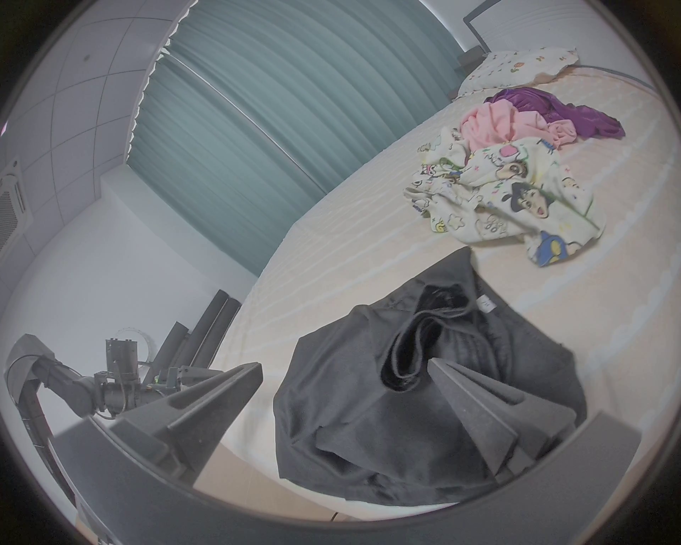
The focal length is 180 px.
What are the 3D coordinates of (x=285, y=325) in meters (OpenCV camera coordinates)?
(-0.130, 0.124, 0.419)

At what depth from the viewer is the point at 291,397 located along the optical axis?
0.668 ft

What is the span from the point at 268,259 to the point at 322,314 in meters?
2.17

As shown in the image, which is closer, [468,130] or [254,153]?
[468,130]

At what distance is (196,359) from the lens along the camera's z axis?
152.2 cm

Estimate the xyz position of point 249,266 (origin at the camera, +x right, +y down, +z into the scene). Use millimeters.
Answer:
(-1272, -97, 2425)

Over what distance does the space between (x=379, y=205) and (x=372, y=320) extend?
36.5 cm

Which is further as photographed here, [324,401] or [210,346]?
[210,346]

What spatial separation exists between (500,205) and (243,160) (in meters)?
1.99

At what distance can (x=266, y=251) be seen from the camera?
2.21 meters

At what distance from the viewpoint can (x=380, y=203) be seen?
489 mm

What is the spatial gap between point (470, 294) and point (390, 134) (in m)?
1.58

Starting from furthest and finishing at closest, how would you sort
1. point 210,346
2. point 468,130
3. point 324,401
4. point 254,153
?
1. point 210,346
2. point 254,153
3. point 468,130
4. point 324,401

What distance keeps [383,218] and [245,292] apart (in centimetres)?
240.2

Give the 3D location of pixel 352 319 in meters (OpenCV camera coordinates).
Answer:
(0.016, 0.060, 0.235)

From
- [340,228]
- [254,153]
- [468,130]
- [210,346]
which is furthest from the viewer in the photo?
[210,346]

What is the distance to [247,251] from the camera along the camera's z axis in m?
2.25

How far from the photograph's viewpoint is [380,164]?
32.18 inches

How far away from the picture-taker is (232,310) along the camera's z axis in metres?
2.10

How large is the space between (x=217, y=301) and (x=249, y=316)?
176.4 centimetres

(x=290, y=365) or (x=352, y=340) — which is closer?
(x=352, y=340)

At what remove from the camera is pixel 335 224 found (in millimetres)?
647

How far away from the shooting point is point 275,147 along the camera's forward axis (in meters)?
1.38
